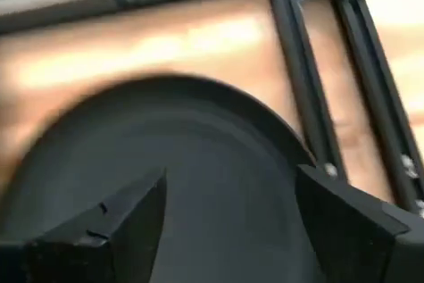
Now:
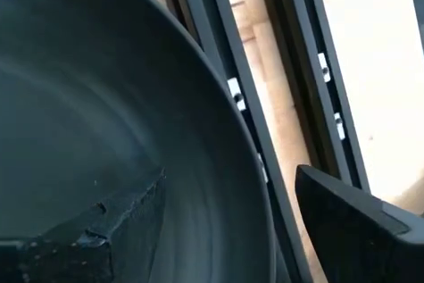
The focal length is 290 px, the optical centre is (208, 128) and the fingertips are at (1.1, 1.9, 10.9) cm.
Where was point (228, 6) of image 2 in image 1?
[331, 124]
